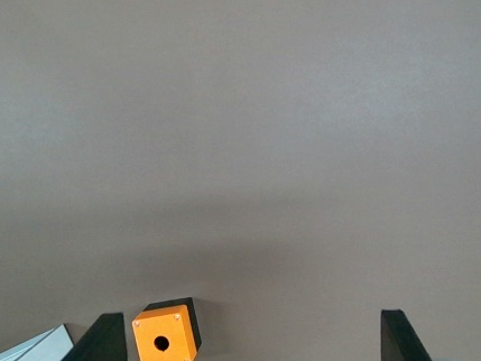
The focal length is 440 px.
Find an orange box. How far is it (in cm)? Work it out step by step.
Pixel: (167, 335)
Edges: (135, 342), (196, 331)
Apparent size = √((196 - 135)² + (342 - 331)²) = 62 px
Actual size ≈ 8.4 cm
Depth = focal length × actual size / apparent size = 440 × 8.4 / 62 = 59.6 cm
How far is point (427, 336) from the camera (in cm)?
64.0
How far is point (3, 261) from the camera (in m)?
0.677
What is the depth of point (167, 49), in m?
0.639
